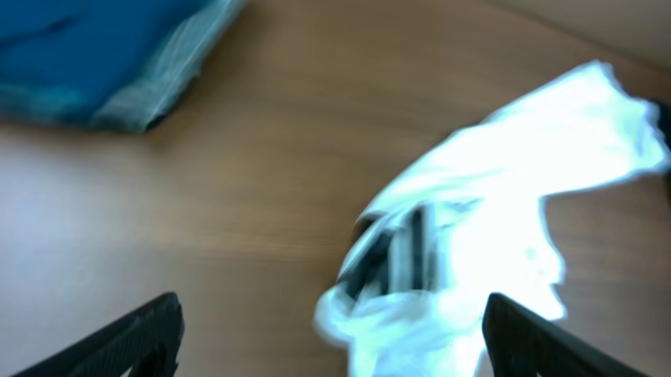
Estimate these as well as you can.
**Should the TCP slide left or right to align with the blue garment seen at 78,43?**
left

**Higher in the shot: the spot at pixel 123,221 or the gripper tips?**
the spot at pixel 123,221

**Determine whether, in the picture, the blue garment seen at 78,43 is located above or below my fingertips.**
above

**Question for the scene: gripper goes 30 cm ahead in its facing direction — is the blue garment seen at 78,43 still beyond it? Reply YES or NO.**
NO

